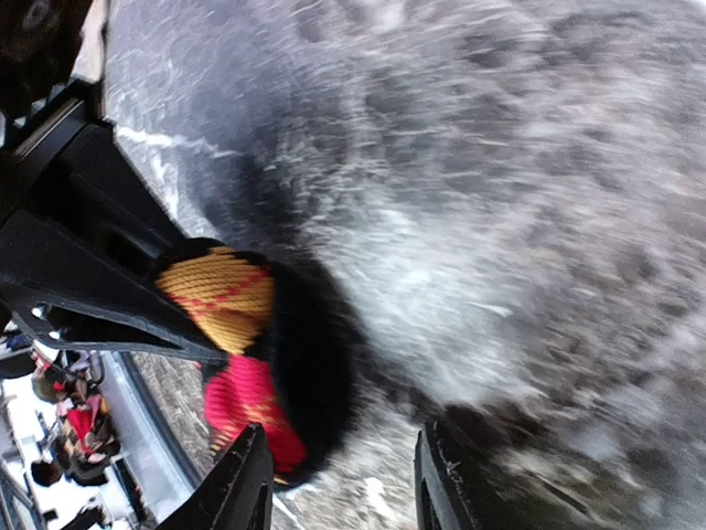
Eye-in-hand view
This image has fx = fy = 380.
Could you estimate how far point (470, 419) is from the camera? Around 8.5 centimetres.
Could you estimate how far point (46, 163) is from the camera? Around 8.2 centimetres.
Could you estimate how far point (50, 175) is from the camera? Around 8.5 centimetres.
Could you estimate how far point (115, 18) is from the camera? Around 24.1 centimetres.
Could you estimate how far point (28, 419) is from the camera? Around 159.1 centimetres.
